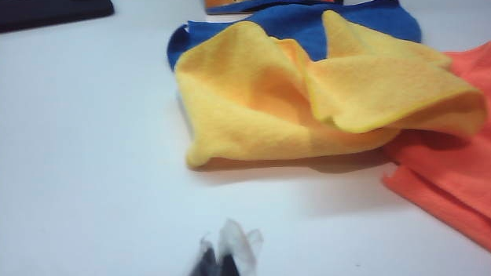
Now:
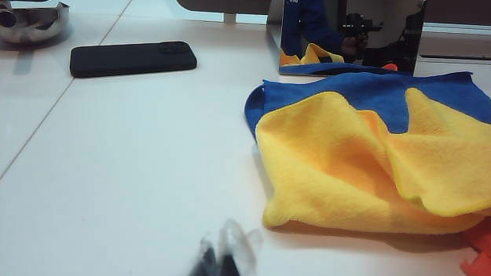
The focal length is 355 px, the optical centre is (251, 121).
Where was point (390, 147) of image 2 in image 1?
[309, 73]
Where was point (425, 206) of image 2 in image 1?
[338, 125]
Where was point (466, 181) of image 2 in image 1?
[379, 97]
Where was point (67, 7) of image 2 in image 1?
out of view
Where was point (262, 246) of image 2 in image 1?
[185, 187]
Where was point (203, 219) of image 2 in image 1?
[121, 169]
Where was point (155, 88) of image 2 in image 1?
[66, 40]
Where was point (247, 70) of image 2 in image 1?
[171, 13]
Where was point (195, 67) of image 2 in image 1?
[112, 12]
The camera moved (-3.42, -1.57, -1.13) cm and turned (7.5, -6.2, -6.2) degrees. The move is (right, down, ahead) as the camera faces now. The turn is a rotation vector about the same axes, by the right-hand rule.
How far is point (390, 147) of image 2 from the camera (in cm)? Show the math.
Match in image 1: (309, 73)
Lens distortion: small
Without the rotation = (309, 73) rotated by (-7.5, 6.2, 6.2) degrees = (351, 128)
Parallax in x = 351 - 390 = -39 px
Pixels from centre = 351 - 251 = 100 px
Depth = (focal length * move right - pixels from centre * move ahead) / parallax = (355 * (-3.42) - 100 * (-1.13)) / (-39) = (-1214.1 - (-113)) / (-39) = -1101.1 / (-39) = 28.2 cm
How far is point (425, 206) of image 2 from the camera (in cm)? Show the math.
Match in image 1: (338, 125)
Lens distortion: small
Without the rotation = (338, 125) rotated by (-7.5, 6.2, 6.2) degrees = (378, 185)
Parallax in x = 378 - 425 = -47 px
Pixels from centre = 378 - 251 = 127 px
Depth = (focal length * move right - pixels from centre * move ahead) / parallax = (355 * (-3.42) - 127 * (-1.13)) / (-47) = (-1214.1 - (-143.51)) / (-47) = -1070.59 / (-47) = 22.8 cm
